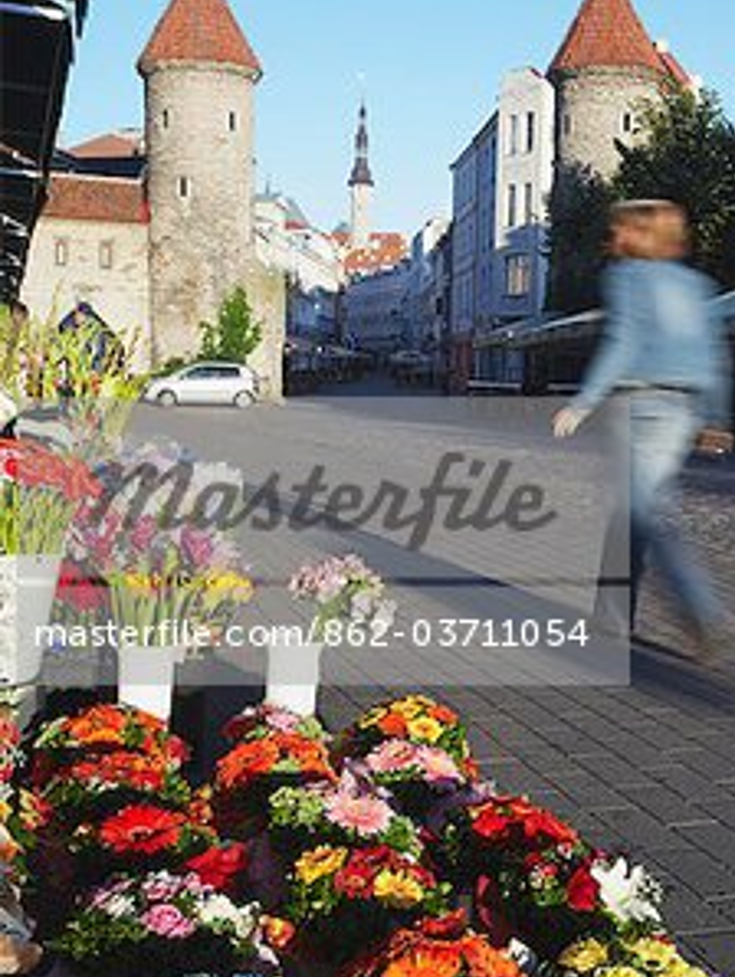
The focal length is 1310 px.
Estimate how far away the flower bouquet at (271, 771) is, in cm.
290.0
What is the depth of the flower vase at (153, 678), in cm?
416.4
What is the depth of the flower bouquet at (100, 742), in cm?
321.1
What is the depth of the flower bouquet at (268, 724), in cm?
339.9
